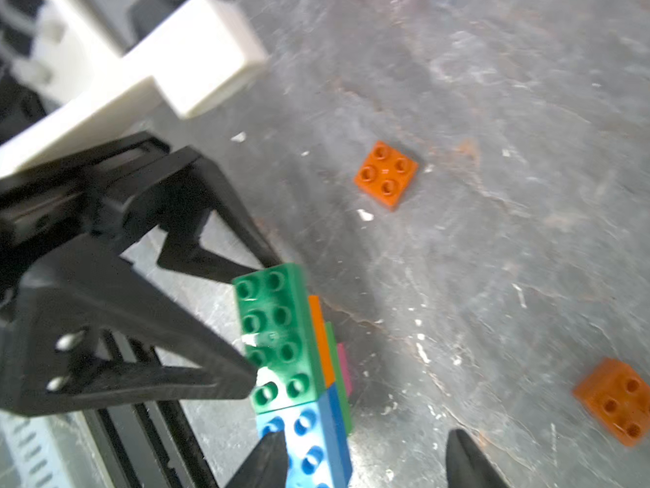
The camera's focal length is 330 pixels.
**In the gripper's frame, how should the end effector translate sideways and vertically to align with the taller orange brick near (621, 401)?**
Right: 5.7 in; down: 2.4 in.

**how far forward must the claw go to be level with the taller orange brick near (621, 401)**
2.8 in.

